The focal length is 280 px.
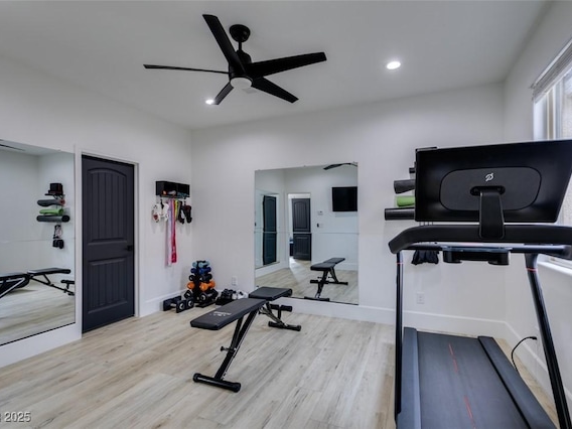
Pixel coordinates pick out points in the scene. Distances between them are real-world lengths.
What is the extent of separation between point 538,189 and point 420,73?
2.38 meters

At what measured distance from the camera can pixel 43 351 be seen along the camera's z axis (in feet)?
9.74

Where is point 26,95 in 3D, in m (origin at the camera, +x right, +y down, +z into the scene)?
(-2.60, -1.20, 2.93)

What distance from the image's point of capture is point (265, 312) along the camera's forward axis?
3.24m

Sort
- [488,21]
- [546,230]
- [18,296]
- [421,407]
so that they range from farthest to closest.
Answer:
[18,296] > [488,21] > [421,407] > [546,230]

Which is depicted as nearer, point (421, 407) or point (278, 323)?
point (421, 407)

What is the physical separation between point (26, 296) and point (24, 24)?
99.5 inches

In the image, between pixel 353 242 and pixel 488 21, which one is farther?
pixel 353 242

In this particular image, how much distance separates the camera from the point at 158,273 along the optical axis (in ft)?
14.0

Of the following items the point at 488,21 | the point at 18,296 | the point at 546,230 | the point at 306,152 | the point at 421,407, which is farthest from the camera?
the point at 306,152

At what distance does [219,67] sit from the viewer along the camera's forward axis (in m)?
2.90

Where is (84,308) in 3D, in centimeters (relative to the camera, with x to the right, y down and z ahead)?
(-238, 111, 341)

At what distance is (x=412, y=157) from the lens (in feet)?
11.2

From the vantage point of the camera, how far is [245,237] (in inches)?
175

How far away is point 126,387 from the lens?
232cm

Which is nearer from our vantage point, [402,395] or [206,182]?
[402,395]

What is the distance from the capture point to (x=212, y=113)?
411 cm

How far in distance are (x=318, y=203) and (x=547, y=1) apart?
113 inches

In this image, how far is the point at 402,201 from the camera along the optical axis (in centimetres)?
319

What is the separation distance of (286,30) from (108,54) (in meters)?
1.73

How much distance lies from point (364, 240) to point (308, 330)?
1.33 meters

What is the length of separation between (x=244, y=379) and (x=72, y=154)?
10.0 feet

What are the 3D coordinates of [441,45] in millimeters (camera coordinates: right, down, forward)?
(1405, -1517, 2474)
